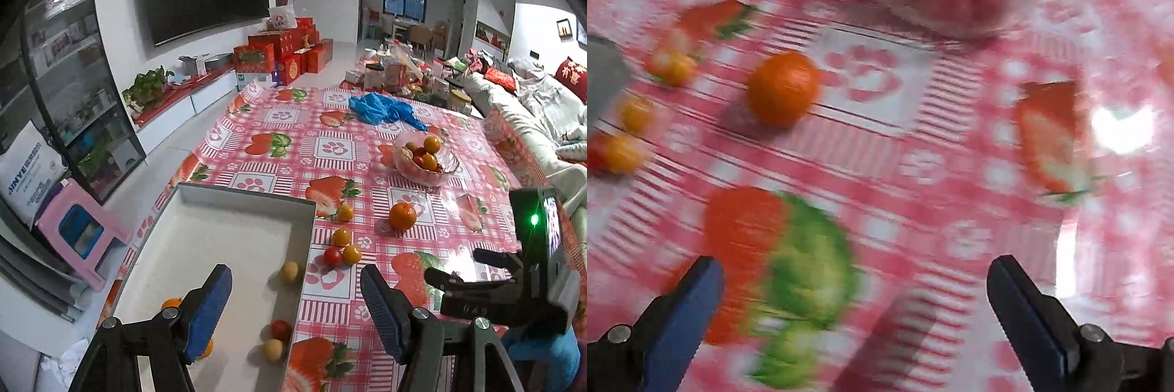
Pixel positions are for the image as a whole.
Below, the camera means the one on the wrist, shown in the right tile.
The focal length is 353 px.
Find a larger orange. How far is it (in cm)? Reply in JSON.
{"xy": [784, 97], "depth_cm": 15.4}
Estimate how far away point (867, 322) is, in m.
0.13
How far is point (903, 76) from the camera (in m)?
0.19
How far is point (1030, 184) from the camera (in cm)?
15.6
